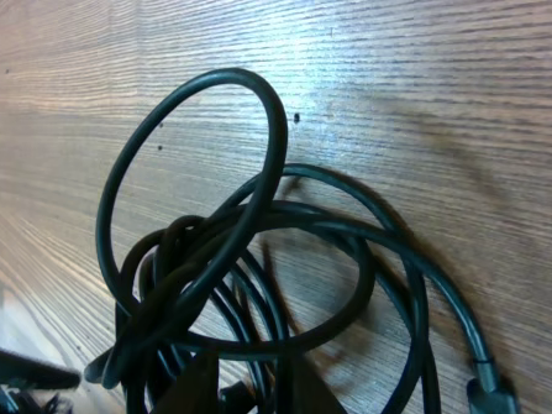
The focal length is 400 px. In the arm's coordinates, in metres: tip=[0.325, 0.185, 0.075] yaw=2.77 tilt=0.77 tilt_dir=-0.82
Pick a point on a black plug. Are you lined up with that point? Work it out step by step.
Black plug: at (495, 413)
Going straight down, the gripper lands at: (392, 291)
Offset right in the image ≈ 0.038 m
Offset up in the image ≈ -0.035 m
Image right, in the arm's axes = (cos(yaw), sin(yaw)) = (cos(2.77), sin(2.77)) = (-0.932, 0.363)
Image up, in the arm's axes = (-sin(yaw), cos(yaw)) = (-0.363, -0.932)
Move = offset right × image right + offset up × image up = 0.038 × (-0.932, 0.363) + (-0.035) × (-0.363, -0.932) = (-0.023, 0.046) m
Goal = tip + move = (0.325, 0.185) + (-0.023, 0.046) = (0.302, 0.231) m
Distance to move = √((-0.023)² + 0.046²) = 0.051 m
Lined up (within 0.02 m)? 0.051 ≥ 0.02, so no
